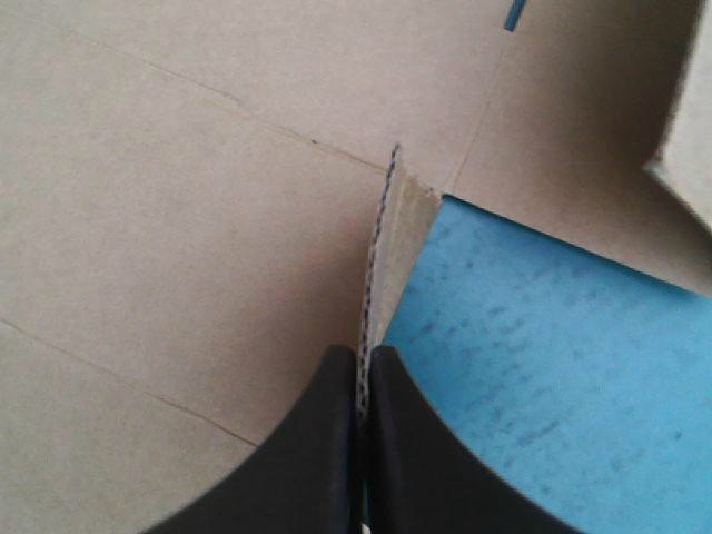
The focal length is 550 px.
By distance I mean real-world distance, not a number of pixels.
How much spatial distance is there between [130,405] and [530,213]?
0.150m

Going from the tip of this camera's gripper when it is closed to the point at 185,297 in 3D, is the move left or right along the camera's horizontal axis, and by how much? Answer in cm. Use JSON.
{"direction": "left", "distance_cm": 5.9}

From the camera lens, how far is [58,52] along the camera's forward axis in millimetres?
195

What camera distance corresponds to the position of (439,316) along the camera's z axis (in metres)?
0.186

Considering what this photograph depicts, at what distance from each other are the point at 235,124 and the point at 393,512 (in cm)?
15.6

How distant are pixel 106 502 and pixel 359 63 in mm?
171

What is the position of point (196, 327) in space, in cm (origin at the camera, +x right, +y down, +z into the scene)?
(-5.4, 2.9, 18.8)

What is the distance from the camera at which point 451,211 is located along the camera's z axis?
0.188 metres

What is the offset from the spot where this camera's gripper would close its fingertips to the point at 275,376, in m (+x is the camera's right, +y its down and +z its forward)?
(-0.028, 0.014, 0.063)

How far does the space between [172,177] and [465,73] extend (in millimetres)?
108

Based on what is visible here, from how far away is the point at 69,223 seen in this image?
0.626 feet

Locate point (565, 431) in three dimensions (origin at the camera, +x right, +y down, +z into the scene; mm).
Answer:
(69, 63, 182)

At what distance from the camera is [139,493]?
18.4 cm

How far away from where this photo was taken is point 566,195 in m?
0.188

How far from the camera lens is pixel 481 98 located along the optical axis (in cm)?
19.1

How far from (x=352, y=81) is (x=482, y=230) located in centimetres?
6.9

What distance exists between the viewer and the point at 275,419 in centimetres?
18.5

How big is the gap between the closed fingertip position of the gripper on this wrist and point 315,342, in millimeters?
66

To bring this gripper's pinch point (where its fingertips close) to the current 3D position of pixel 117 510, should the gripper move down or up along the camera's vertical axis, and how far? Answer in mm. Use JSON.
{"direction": "down", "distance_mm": 57}

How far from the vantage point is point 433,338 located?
0.185m

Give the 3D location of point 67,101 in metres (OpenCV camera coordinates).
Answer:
(-0.101, -0.049, 0.194)

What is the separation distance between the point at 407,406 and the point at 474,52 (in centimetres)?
14.0
